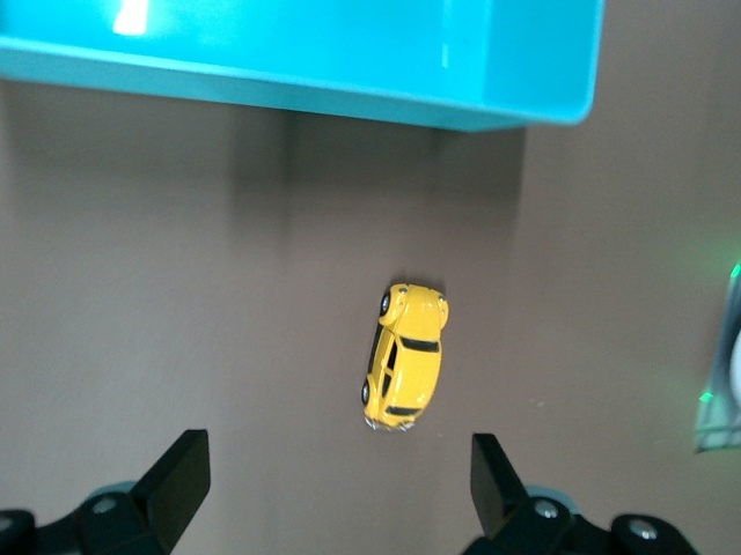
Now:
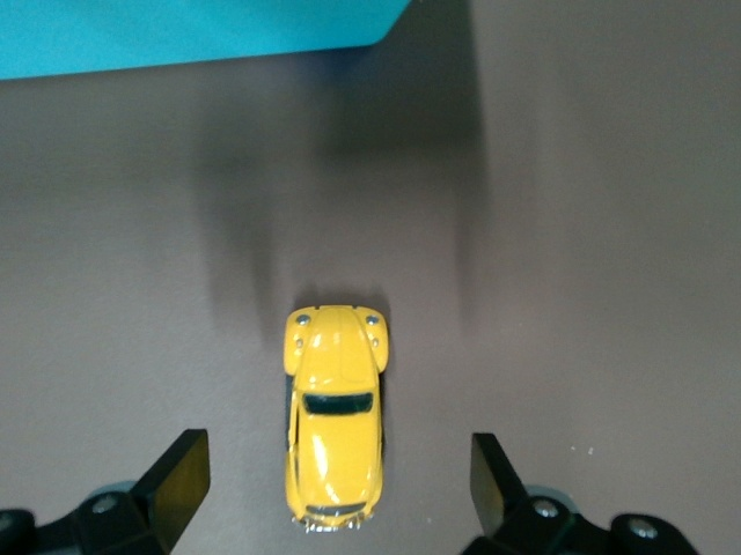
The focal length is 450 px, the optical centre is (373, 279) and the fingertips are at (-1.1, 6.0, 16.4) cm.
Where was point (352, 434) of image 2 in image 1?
[424, 364]
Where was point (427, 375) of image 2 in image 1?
[461, 338]
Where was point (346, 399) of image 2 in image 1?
[423, 343]
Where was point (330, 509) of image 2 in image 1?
[401, 410]
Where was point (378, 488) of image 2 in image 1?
[427, 402]
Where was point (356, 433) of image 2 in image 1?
[426, 364]
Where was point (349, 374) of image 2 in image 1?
[427, 328]
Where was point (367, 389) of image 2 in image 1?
[435, 338]
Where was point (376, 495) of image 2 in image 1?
[424, 407]
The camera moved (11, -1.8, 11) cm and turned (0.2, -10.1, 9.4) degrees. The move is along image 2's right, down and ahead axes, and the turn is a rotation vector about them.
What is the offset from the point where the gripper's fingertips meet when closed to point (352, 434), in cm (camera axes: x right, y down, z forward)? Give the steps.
Match in image 1: (424, 364)
Lens distortion: small
With the camera's turn undone = (424, 364) rotated by (-0.2, 10.1, -9.4) degrees = (521, 352)
Disparity in x = 521 - 352 = 169 px
Pixels from centre = 521 - 373 = 148 px
Depth = (focal length * move right - pixels from centre * move ahead) / disparity = (450 * 11 - 148 * 11) / 169 = (4950 - 1628) / 169 = 3322 / 169 = 19.7 cm
Right of the camera = (x - centre x) * depth / focal length = (352 - 373) * 19.7 / 450 = -0.9 cm
Down from the camera = (y - centre y) * depth / focal length = (434 - 279) * 19.7 / 450 = 6.8 cm
Offset = (right, down, depth) - fingertips = (-0.9, 6.8, 19.7) - (-1.1, 6.0, 16.4) = (0.2, 0.8, 3.3) cm
Is that point where the fingertips would close? no
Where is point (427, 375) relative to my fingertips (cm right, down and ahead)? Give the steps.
Match in image 1: (461, 338)
Lens distortion: small
With the camera's turn undone = (461, 338) rotated by (-0.2, 10.1, -9.4) degrees = (556, 320)
Disparity in x = 556 - 427 = 129 px
Pixels from centre = 556 - 373 = 183 px
Depth = (focal length * move right - pixels from centre * move ahead) / disparity = (450 * 11 - 183 * 11) / 129 = (4950 - 2013) / 129 = 2937 / 129 = 22.8 cm
Right of the camera = (x - centre x) * depth / focal length = (427 - 373) * 22.8 / 450 = 2.7 cm
Down from the camera = (y - centre y) * depth / focal length = (375 - 279) * 22.8 / 450 = 4.9 cm
Offset = (right, down, depth) - fingertips = (2.7, 4.9, 22.8) - (-1.1, 6.0, 16.4) = (3.8, -1.1, 6.4) cm
Is that point where the fingertips would close? no
